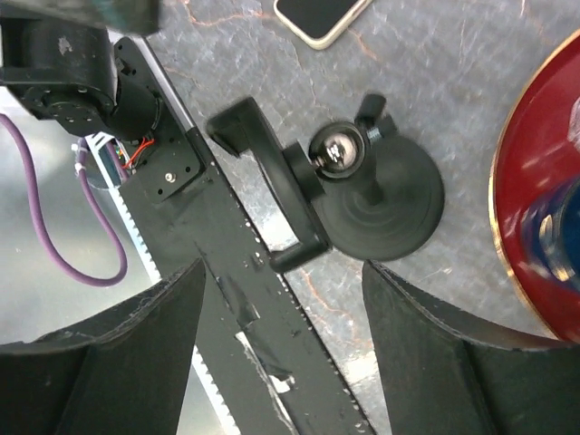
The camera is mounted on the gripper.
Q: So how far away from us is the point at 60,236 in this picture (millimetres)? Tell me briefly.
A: The depth of the point at 60,236 is 426 millimetres.
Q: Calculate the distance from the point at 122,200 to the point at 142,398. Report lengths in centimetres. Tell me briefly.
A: Between the point at 122,200 and the point at 142,398, the distance is 35.8 centimetres.
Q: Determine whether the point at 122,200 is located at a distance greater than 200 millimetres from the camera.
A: Yes
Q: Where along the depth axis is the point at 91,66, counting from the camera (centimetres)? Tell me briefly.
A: In camera coordinates, the point at 91,66 has a depth of 27.2 centimetres.
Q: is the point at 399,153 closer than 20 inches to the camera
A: Yes
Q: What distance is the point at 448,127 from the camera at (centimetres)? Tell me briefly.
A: The camera sees the point at 448,127 at a depth of 29.9 centimetres.
